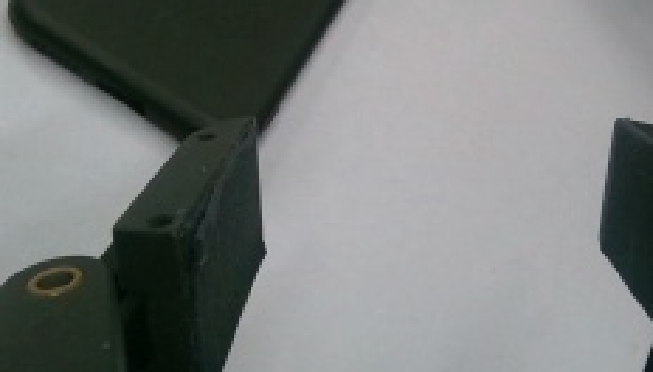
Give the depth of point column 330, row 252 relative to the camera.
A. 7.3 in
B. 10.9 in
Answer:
A
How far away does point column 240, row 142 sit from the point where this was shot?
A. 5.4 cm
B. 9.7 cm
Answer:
B
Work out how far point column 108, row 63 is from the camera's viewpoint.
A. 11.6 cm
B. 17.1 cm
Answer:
B
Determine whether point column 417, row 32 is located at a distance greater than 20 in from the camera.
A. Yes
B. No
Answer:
B
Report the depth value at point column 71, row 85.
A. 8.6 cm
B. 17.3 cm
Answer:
B
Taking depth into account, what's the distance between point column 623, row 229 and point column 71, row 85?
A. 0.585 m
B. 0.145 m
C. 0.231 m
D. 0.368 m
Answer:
B
